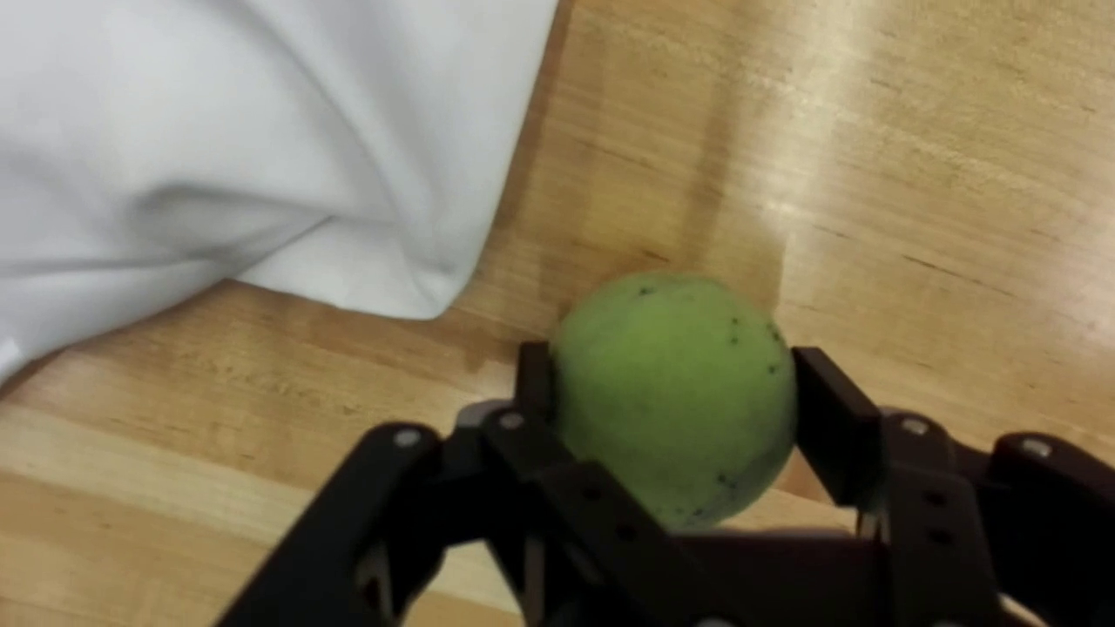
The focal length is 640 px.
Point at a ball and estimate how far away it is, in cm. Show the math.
Location: (675, 391)
Opposite edges: (575, 306), (780, 470)
Apparent size = sqrt((780 - 575)^2 + (470 - 306)^2) = 263 px
True size: about 6.1 cm
Depth = focal length * true size / apparent size = 640 * 6.1 / 263 = 14.8 cm
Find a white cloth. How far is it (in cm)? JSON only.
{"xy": [304, 131], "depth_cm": 14.9}
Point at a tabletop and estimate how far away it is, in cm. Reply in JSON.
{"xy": [957, 174], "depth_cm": 17.8}
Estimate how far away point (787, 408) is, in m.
0.144
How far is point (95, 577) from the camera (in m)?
0.227
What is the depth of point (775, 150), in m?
0.176
